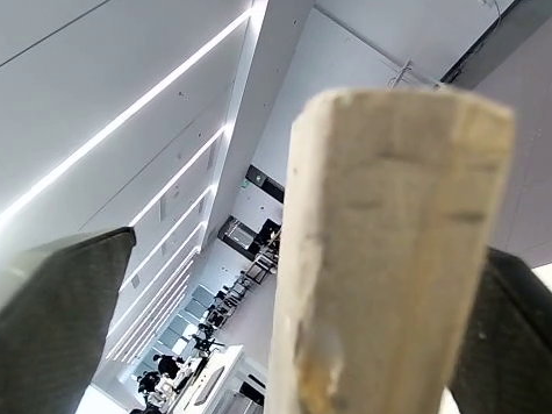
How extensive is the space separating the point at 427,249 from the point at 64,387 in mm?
76

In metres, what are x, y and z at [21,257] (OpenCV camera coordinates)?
(-0.049, 0.010, 0.067)

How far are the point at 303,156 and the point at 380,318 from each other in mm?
30

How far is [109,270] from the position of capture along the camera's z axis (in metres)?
0.084

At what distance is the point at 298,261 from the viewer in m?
0.062

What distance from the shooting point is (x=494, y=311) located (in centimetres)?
6.8

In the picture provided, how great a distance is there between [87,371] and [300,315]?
54 mm

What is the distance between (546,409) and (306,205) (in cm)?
5.4

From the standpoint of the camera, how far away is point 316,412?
59 millimetres

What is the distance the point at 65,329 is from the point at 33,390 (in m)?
0.012

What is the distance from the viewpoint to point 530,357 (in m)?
0.062

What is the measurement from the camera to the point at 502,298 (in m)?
0.067

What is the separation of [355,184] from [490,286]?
3.7 cm

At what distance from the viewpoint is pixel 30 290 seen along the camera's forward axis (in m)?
0.063

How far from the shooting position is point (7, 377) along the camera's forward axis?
6.0cm

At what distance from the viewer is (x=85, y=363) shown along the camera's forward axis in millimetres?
77

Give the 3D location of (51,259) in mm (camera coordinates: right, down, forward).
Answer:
(-43, 10, 67)

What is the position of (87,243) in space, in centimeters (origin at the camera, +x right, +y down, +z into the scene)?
(-4.1, 0.8, 7.6)
